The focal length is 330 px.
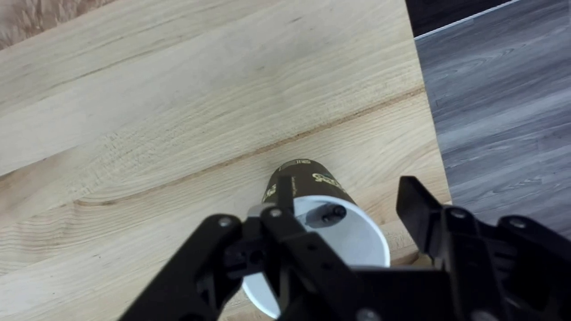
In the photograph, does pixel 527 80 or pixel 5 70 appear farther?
pixel 527 80

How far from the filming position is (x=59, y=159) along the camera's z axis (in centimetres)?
27.6

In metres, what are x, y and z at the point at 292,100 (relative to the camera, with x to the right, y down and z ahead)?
(0.004, -0.050, 0.267)

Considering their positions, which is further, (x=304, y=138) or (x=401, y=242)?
(x=401, y=242)

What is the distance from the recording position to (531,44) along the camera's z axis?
1104mm

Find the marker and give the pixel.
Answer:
[327,214]

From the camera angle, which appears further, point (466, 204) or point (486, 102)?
point (466, 204)

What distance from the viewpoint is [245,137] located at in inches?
10.85

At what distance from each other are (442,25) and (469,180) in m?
0.591

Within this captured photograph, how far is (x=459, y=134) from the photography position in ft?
3.971

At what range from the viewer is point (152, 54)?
25.2cm

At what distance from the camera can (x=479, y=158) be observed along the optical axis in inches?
48.92

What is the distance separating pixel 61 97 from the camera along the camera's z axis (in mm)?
260

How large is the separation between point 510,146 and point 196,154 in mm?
1317

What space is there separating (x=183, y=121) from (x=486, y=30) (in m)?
1.177

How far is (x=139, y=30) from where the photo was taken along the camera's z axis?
24.6 cm

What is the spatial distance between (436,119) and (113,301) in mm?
1160

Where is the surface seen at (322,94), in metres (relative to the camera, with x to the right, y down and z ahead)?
(0.028, -0.055, 0.266)
